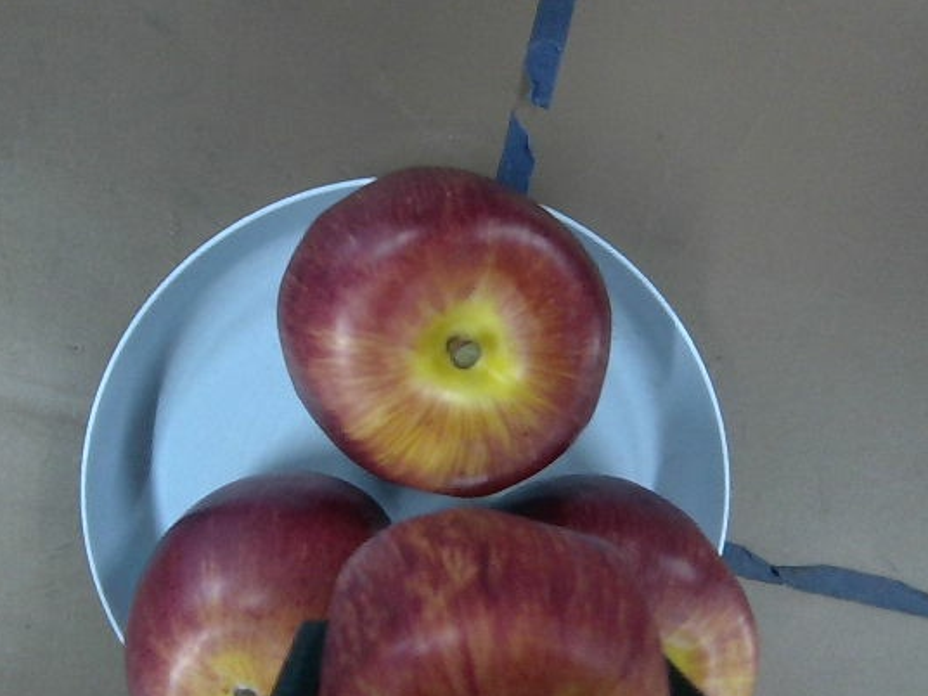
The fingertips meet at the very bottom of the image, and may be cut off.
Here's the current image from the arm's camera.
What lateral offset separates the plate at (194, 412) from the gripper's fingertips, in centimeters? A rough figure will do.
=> Roughly 8 centimetres to the left.
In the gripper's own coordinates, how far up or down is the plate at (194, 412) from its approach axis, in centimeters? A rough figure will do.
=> In the tool frame, the vertical correction needed to align with the plate at (194, 412) is 4 centimetres up.
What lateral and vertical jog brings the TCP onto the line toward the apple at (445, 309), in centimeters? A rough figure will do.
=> Needs 0 centimetres to the left and 7 centimetres up to point at the apple at (445, 309).
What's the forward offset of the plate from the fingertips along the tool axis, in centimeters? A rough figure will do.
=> 8 centimetres forward.
